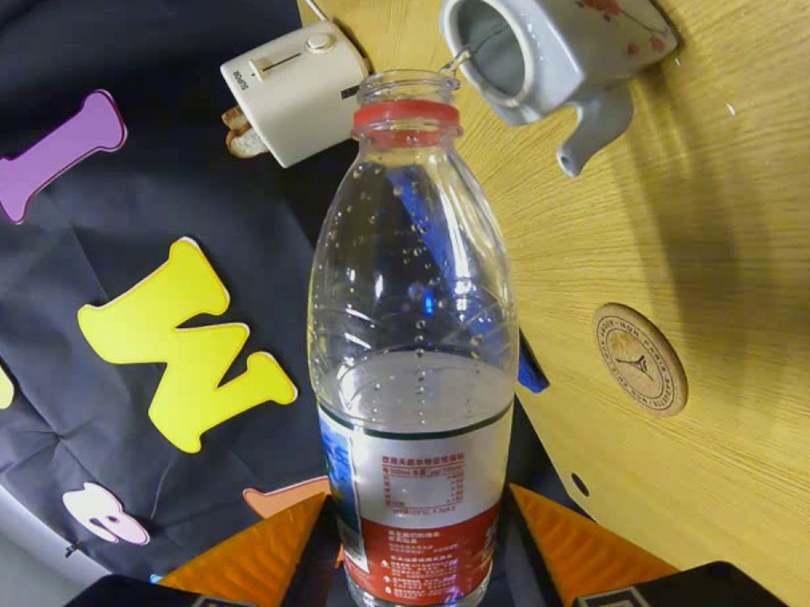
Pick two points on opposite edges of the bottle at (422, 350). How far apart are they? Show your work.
True span ~ 5.3 cm
Opposite edges: (308, 350), (517, 350)
Span in the image = 517 - 308 = 209 px
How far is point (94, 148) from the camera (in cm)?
54.2
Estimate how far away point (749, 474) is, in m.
0.232
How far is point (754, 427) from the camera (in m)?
0.212
